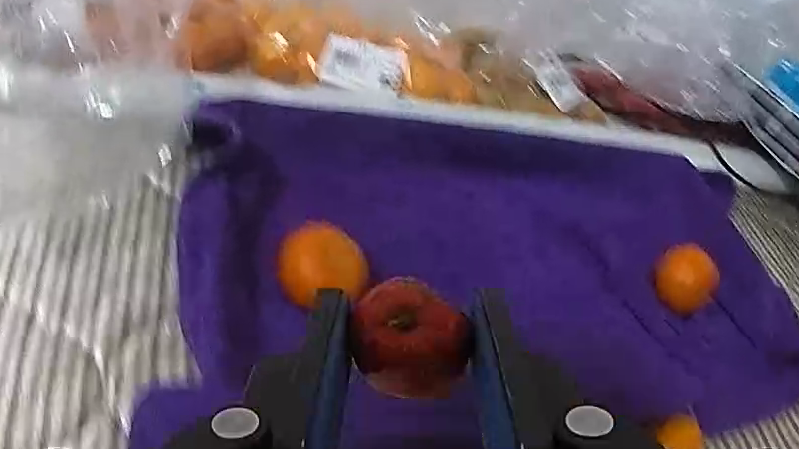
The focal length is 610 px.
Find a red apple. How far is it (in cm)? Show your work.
Position in the image: (409, 337)
Opposite edges: (357, 301), (454, 380)
Size in the image = sqrt((454 - 357)^2 + (380 - 301)^2) = 125 px
Physical size ≈ 2.3 cm
Distance from the camera = focal length * physical size / size in the image = 610 * 2.3 / 125 = 11.2 cm
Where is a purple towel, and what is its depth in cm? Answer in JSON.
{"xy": [564, 225], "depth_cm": 37.6}
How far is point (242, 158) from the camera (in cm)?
29.2
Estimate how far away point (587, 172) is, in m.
0.410
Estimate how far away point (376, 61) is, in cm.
43.4
